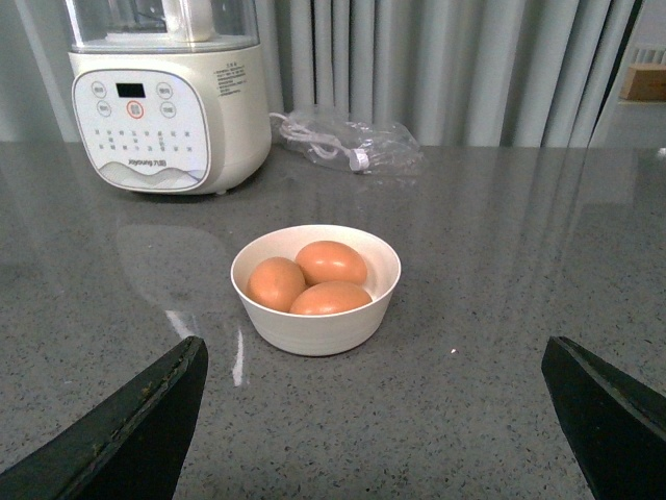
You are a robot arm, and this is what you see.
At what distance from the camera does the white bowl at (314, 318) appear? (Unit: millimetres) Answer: Looking through the camera, the white bowl at (314, 318) is about 242 mm away.
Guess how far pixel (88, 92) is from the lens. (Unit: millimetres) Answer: Looking through the camera, pixel (88, 92) is about 432 mm away.
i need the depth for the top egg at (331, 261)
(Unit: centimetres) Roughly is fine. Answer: The top egg at (331, 261) appears at a camera distance of 31 cm.
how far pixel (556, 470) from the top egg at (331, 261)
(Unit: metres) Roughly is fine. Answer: The top egg at (331, 261) lies at a distance from pixel (556, 470) of about 0.19 m.
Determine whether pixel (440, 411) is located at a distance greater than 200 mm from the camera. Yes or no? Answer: Yes.
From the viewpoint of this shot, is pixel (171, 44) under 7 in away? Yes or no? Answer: No.
